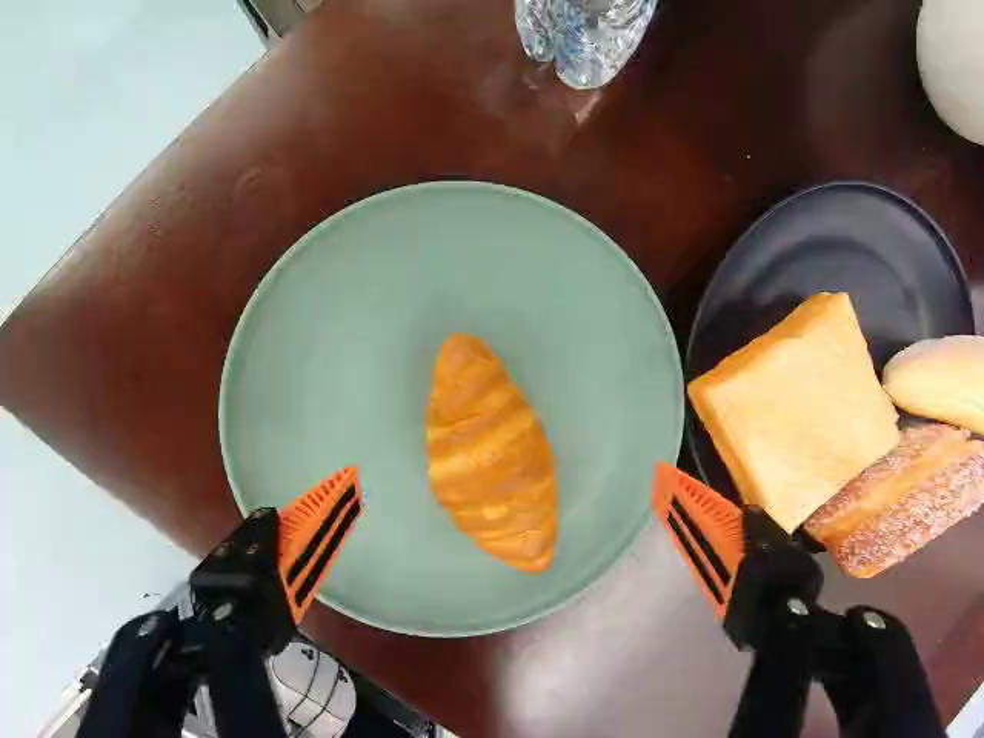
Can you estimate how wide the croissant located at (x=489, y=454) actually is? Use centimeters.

Roughly 6 centimeters.

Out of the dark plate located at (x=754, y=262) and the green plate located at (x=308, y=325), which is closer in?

The green plate is closer.

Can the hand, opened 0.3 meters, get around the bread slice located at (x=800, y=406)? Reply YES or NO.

YES.

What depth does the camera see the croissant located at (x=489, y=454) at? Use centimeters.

Estimated at 18 centimeters.

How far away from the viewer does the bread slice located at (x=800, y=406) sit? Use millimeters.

About 215 millimeters from the camera.

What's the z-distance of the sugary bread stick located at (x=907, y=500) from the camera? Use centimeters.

Close to 21 centimeters.

